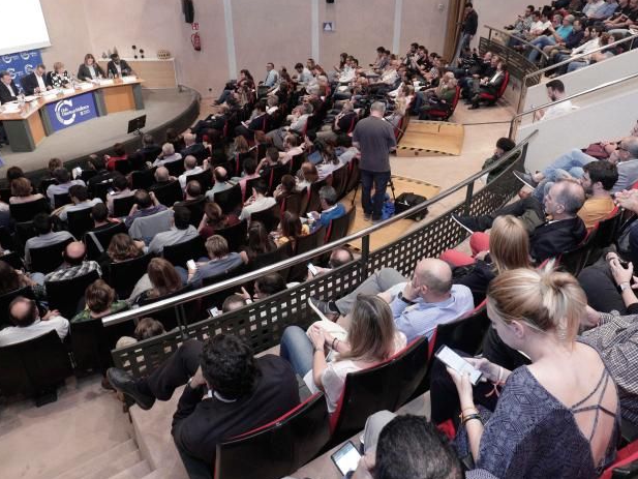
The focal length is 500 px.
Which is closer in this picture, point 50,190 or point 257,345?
point 257,345

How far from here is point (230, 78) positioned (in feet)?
48.6

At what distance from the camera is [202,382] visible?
2.42m

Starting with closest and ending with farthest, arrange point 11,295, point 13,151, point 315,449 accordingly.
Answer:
point 315,449 < point 11,295 < point 13,151

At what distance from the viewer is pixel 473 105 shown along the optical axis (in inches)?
420

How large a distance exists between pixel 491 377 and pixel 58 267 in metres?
4.41

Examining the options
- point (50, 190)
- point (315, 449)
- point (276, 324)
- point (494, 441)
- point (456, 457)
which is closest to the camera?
point (456, 457)

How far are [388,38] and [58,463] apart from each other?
13956 millimetres

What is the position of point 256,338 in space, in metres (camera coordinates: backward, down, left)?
(-3.42, 0.66, 0.40)

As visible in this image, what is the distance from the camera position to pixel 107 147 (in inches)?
400

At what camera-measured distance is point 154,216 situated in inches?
202

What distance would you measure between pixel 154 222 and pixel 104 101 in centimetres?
851

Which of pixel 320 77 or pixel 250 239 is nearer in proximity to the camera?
pixel 250 239

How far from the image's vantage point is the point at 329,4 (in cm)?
1419

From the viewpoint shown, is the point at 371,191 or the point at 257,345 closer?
the point at 257,345

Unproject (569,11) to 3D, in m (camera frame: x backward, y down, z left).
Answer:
(-11.09, -5.39, -5.93)

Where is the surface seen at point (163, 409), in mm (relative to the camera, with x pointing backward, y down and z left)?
(-3177, 1028, 933)

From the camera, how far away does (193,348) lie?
272 cm

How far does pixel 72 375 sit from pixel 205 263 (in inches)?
55.8

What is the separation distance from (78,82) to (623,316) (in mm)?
12731

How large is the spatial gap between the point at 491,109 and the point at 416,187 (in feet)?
15.1

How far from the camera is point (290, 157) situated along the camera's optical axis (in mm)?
6802

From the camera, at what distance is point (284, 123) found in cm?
965
